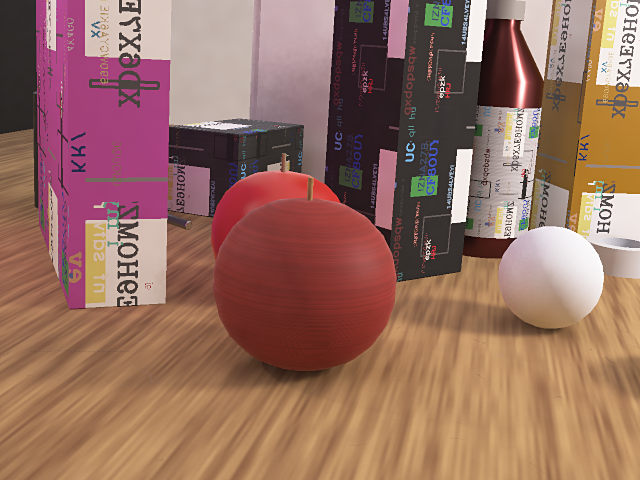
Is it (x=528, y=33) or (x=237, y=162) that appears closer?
(x=237, y=162)

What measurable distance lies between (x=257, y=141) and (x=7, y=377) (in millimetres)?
383

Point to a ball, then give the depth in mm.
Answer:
(550,277), 448 mm

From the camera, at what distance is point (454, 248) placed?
0.576m

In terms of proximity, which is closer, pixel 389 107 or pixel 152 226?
pixel 152 226

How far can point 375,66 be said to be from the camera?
535 mm

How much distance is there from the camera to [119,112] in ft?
1.464

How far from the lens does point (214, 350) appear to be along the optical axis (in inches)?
16.30

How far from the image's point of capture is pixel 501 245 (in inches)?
24.71

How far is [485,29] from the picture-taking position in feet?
2.033

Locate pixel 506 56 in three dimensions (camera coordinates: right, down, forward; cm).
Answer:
(12.9, -12.7, 60.6)

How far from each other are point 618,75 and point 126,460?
461mm

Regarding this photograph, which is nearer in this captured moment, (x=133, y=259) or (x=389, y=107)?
(x=133, y=259)

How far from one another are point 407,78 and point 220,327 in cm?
18.8

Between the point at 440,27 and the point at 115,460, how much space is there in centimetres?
33.4

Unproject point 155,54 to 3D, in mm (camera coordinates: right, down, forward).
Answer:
(-84, -94, 446)

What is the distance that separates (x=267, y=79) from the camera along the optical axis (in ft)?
2.642

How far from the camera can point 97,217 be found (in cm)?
45.4
